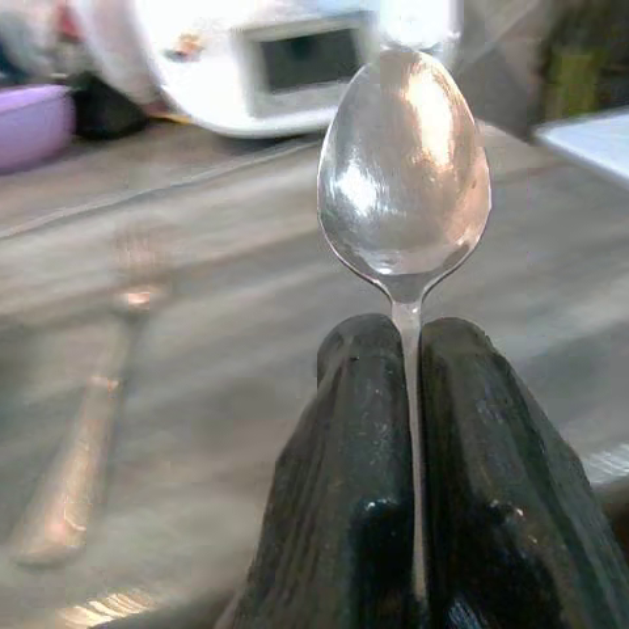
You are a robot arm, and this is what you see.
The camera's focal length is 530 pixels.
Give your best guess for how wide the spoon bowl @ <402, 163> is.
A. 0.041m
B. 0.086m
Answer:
A.
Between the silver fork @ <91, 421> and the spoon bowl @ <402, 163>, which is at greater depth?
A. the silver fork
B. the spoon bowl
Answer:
A.
